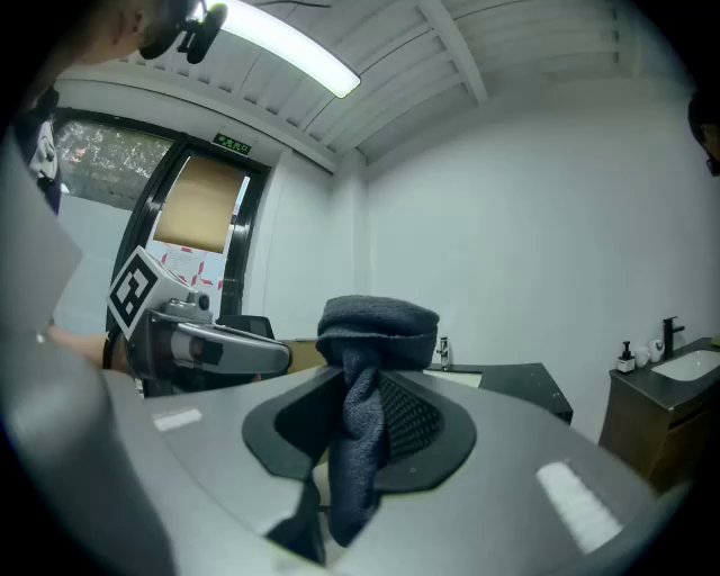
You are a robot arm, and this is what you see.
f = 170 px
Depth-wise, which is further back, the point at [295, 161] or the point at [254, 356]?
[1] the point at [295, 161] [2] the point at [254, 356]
1
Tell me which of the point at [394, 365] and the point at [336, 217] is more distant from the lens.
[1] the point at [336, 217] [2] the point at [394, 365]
1
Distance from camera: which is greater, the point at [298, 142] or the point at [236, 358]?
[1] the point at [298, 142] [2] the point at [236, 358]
1
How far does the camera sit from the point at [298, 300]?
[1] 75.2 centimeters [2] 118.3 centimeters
2
